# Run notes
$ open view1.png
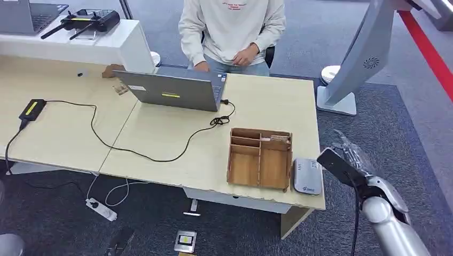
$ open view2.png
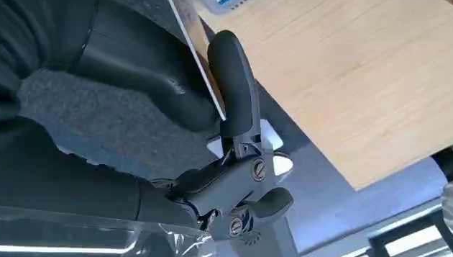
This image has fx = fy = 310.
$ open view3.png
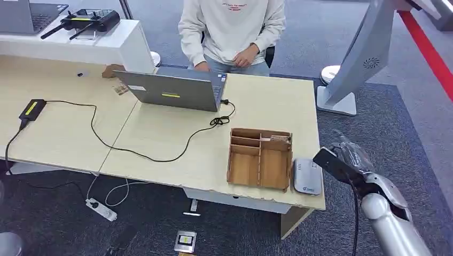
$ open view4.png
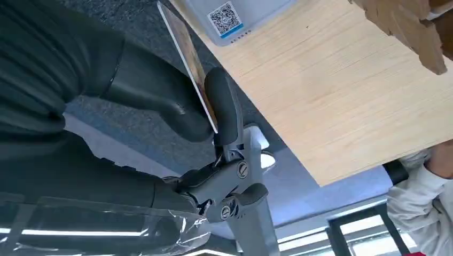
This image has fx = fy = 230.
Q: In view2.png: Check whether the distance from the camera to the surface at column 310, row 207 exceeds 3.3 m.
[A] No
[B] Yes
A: [A] No
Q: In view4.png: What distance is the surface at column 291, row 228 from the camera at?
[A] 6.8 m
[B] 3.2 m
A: [B] 3.2 m
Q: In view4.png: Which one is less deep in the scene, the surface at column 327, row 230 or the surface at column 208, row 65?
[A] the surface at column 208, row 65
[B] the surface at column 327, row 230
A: [A] the surface at column 208, row 65
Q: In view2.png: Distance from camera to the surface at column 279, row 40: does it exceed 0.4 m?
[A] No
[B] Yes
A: [A] No
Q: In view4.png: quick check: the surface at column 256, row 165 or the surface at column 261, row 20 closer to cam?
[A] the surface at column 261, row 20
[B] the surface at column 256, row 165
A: [A] the surface at column 261, row 20
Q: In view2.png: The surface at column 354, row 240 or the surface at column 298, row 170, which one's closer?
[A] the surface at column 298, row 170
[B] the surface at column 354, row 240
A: [A] the surface at column 298, row 170
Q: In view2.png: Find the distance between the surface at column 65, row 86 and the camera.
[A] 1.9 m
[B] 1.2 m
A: [B] 1.2 m
